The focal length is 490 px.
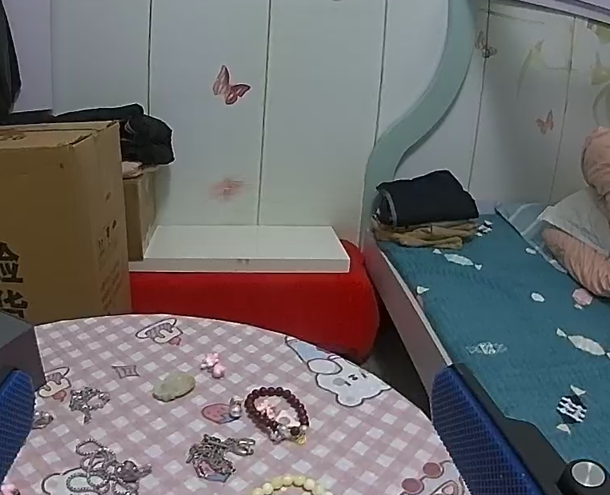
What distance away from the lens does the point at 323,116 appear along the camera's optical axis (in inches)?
65.94

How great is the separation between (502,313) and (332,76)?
0.95 metres

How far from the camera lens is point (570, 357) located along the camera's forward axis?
1.02 m

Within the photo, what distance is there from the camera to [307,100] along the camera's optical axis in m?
1.65

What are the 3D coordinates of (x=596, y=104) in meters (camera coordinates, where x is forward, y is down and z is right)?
(1.770, -0.579, 1.256)

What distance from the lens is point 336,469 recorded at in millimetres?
372

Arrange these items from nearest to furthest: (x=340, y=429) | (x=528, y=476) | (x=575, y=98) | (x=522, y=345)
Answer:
(x=528, y=476), (x=340, y=429), (x=522, y=345), (x=575, y=98)

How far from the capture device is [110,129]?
1134 mm

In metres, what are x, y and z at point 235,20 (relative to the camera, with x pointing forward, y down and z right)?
(1.508, -0.753, -0.213)

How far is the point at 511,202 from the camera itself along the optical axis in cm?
187.9

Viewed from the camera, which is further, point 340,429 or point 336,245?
point 336,245

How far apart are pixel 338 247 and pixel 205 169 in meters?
0.54

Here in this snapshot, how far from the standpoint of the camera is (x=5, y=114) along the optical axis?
1.34 m

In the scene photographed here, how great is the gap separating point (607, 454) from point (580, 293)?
700 millimetres

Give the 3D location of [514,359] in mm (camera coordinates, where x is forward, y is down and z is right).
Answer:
(1015, 248, 471)

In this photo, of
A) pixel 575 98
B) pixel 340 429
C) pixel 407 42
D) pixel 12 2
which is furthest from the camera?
pixel 575 98

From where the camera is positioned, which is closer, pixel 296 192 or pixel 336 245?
pixel 336 245

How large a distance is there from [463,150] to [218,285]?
1.03m

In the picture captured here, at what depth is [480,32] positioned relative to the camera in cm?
161.6

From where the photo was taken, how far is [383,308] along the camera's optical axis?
1.63 meters

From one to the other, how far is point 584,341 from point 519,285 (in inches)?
12.25

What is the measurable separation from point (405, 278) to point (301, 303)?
330 mm
